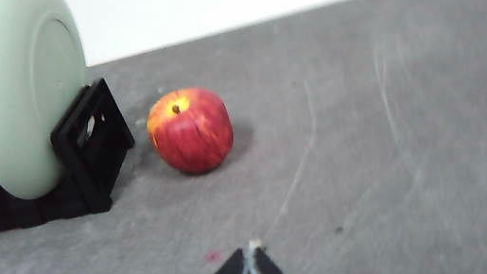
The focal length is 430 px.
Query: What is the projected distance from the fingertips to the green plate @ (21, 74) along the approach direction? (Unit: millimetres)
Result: About 193 mm.
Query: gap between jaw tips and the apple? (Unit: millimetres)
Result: The apple is 226 mm away.
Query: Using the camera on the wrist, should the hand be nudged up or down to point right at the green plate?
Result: It has to go up to point at the green plate.
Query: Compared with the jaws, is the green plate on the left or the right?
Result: For the green plate, it's left.
